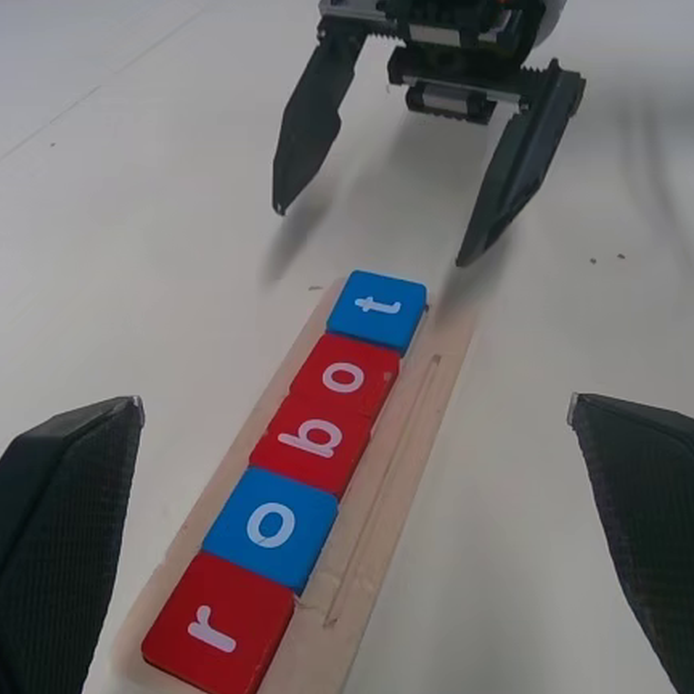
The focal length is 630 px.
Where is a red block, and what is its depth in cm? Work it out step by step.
Pixel: (216, 633)
Edge pixels: (191, 683), (247, 570)
Size in the image = √((247 − 191)² + (683 − 570)²) = 126 px
Real size ≈ 3.1 cm
Depth = focal length × real size / size in the image = 630 × 3.1 / 126 = 15.5 cm
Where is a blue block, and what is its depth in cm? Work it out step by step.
Pixel: (272, 526)
Edge pixels: (227, 503), (321, 547)
Size in the image = √((321 − 227)² + (547 − 503)²) = 104 px
Real size ≈ 3.1 cm
Depth = focal length × real size / size in the image = 630 × 3.1 / 104 = 18.8 cm
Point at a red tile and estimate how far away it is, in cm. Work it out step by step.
Pixel: (312, 444)
Edge pixels: (268, 425), (358, 459)
Size in the image = √((358 − 268)² + (459 − 425)²) = 96 px
Real size ≈ 3.2 cm
Depth = focal length × real size / size in the image = 630 × 3.2 / 96 = 21.0 cm
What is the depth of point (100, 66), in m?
0.458
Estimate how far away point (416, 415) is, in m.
0.212
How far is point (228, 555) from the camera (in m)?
0.176
